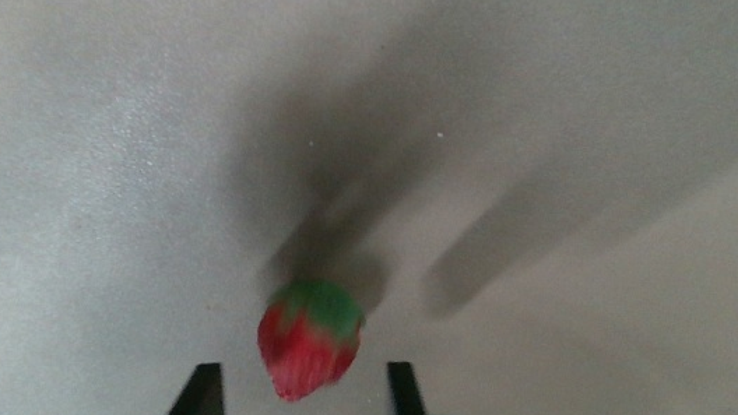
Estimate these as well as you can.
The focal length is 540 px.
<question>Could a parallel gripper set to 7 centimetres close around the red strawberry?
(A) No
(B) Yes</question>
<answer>B</answer>
